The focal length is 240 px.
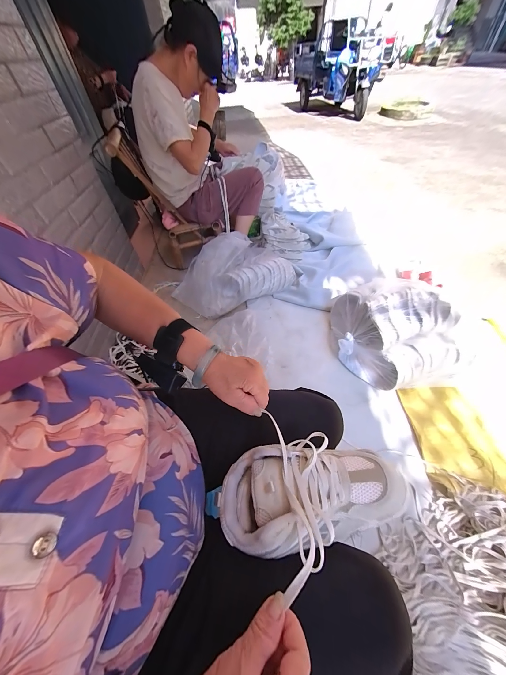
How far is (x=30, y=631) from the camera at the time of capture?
129 millimetres

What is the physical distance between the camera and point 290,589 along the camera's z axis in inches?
8.40

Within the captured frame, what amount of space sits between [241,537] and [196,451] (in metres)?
0.114

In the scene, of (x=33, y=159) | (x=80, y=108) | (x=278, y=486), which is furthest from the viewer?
(x=80, y=108)

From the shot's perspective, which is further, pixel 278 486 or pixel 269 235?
pixel 269 235

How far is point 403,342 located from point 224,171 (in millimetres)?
1122

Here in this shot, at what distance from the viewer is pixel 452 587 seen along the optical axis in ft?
1.740

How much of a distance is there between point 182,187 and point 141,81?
0.345 metres

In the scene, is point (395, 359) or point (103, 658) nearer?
point (103, 658)

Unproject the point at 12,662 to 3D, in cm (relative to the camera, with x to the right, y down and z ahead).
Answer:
(-12.4, 16.8, 12.2)

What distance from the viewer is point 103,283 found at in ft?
0.995

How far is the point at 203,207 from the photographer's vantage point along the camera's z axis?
1163 millimetres

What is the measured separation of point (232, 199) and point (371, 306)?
2.868 ft

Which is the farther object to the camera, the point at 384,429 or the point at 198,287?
the point at 198,287

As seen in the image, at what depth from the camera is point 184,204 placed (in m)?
1.158

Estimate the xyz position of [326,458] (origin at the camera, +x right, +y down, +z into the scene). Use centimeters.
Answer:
(9.7, 15.9, 31.3)

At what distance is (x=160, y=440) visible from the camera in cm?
28.6

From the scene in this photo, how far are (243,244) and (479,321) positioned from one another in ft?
3.719

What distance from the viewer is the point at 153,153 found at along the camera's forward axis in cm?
100.7

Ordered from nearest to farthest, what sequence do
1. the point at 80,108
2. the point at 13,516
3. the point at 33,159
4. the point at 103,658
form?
1. the point at 13,516
2. the point at 103,658
3. the point at 33,159
4. the point at 80,108

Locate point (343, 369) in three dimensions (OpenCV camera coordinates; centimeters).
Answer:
(34.7, 12.2, 91.0)

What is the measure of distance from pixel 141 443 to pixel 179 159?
114.3cm

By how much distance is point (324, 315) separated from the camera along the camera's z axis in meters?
1.111
